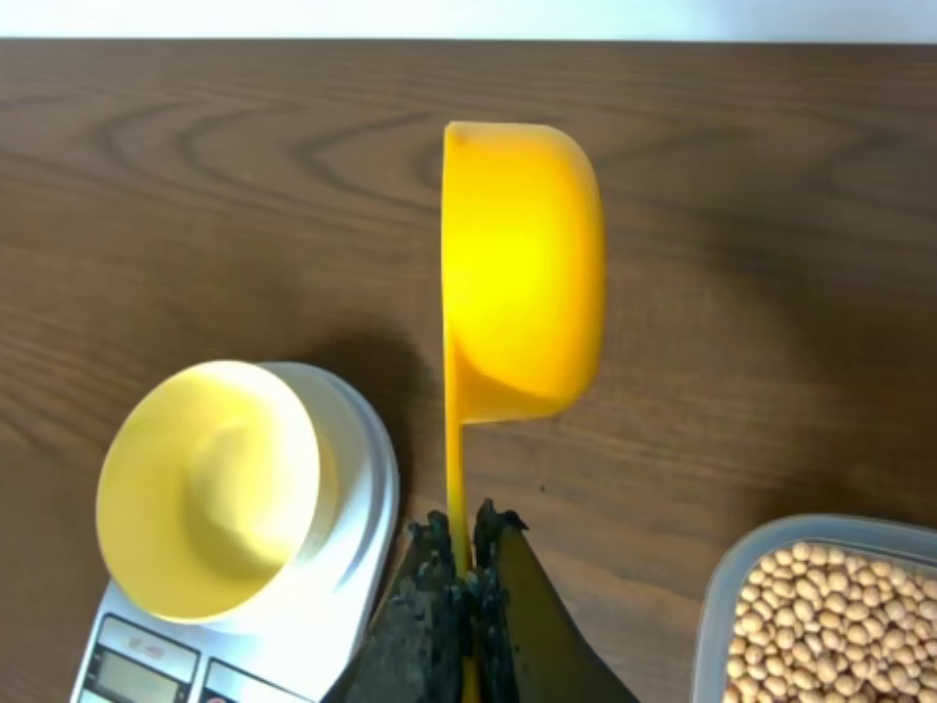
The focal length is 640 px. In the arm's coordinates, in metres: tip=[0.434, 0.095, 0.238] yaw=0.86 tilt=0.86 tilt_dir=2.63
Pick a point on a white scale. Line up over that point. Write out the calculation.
White scale: at (157, 661)
Where the gripper would land: (564, 611)
Gap right in the image: about -0.215 m
Gap up in the image: about -0.026 m
Image right, in the arm's axes = (cos(yaw), sin(yaw)) = (cos(0.86), sin(0.86)) = (0.652, 0.758)
Image up, in the arm's axes = (-sin(yaw), cos(yaw)) = (-0.758, 0.652)
Move = gap right * image right + gap up * image up = -0.215 * (0.652, 0.758) + (-0.026) * (-0.758, 0.652) = (-0.120, -0.180) m
New position = tip + move = (0.434, 0.095) + (-0.120, -0.180) = (0.314, -0.085) m
Length of the move = sqrt((-0.120)^2 + (-0.180)^2) = 0.216 m
Lined up to begin with (within 0.02 m)? 0.216 >= 0.02, so no
